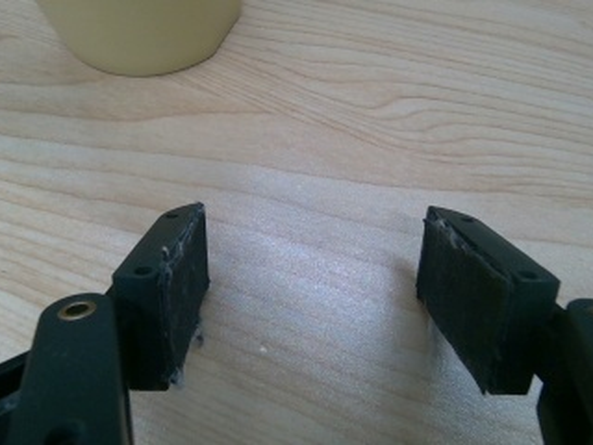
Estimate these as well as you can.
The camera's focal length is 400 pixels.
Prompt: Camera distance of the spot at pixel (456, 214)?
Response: 9.0 centimeters.

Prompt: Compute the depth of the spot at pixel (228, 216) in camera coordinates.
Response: 11.7 centimeters.

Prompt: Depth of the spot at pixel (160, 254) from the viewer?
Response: 7.1 centimeters.

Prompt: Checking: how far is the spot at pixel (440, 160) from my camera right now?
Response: 13.0 centimeters.

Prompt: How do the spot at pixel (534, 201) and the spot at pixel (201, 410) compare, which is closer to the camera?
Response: The spot at pixel (201, 410).

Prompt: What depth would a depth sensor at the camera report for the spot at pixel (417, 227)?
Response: 11.8 centimeters.

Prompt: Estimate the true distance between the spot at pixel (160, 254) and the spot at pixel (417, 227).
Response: 7.6 centimeters.

